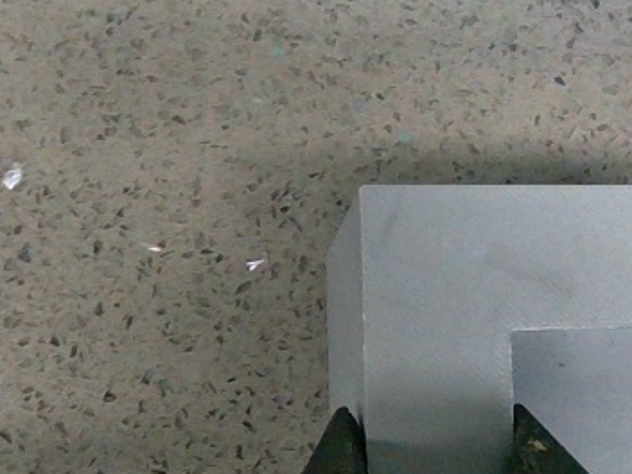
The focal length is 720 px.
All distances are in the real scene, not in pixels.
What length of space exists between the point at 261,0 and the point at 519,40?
0.220ft

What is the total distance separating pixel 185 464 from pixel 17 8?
111mm

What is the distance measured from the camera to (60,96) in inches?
6.71

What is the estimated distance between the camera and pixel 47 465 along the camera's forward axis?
15.6 centimetres

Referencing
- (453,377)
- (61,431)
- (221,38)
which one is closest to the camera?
(453,377)

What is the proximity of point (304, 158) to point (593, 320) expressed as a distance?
96 mm

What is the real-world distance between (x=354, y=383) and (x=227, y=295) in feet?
0.232

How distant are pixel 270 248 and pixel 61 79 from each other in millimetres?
61

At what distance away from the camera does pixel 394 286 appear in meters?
0.093

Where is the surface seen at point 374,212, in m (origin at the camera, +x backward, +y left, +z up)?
(-0.095, -0.008, 0.003)

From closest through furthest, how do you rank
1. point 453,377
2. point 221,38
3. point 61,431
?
point 453,377 → point 61,431 → point 221,38

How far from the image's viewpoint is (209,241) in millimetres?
169

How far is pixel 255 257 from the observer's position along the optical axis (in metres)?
0.170

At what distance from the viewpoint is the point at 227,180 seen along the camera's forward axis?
0.566 ft

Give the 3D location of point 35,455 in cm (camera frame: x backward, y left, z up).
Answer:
(-15.6, 6.2, -4.8)

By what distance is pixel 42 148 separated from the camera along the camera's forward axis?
168 mm

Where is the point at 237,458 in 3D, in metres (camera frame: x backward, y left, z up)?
(-0.162, 0.018, -0.051)

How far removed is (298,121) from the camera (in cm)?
17.7

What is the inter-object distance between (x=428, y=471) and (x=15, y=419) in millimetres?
106

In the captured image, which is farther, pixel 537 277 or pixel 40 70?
pixel 40 70

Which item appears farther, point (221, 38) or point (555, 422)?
point (221, 38)

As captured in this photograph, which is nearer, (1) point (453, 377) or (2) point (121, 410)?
(1) point (453, 377)

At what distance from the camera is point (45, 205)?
0.544ft
